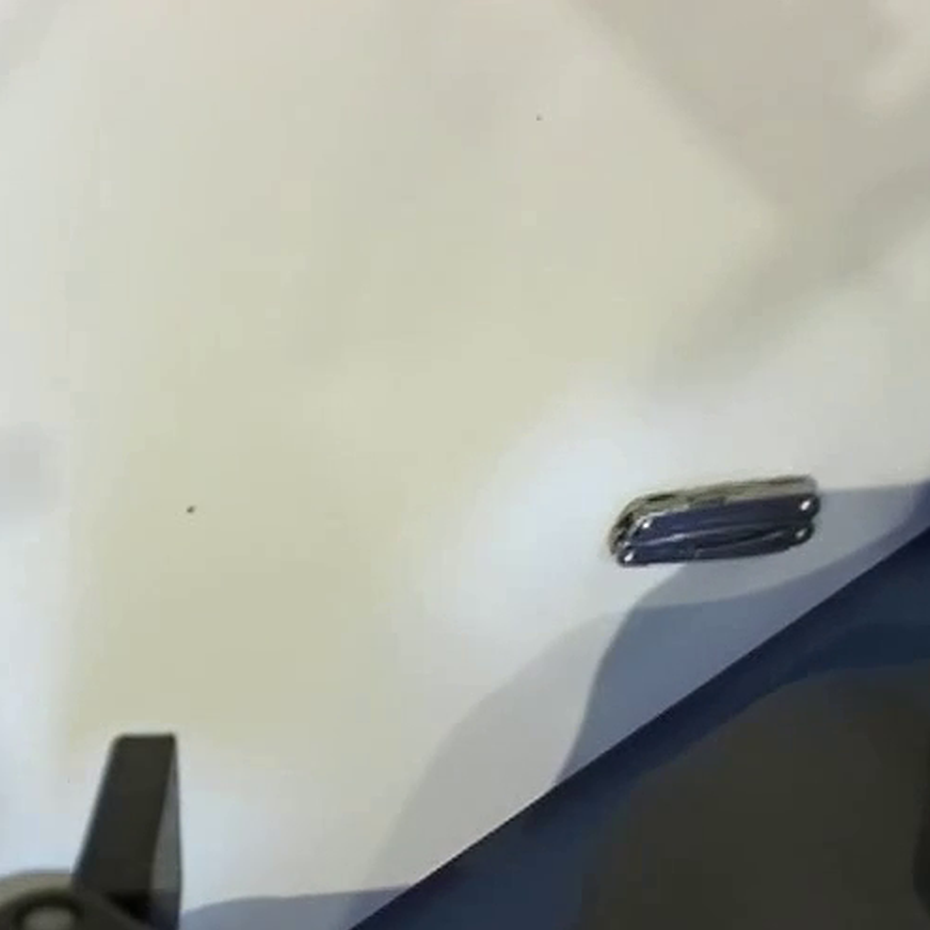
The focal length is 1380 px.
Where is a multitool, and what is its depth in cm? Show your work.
Pixel: (716, 522)
Endpoints: (609, 536), (818, 511)
Apparent span = √((818 − 609)² + (536 − 511)²) = 210 px
Physical span ≈ 10.0 cm
Distance from the camera = focal length × physical span ÷ apparent span = 1380 × 10.0 ÷ 210 = 65.7 cm
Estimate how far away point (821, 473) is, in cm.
65.4
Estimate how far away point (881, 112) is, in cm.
55.2
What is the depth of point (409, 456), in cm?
61.8
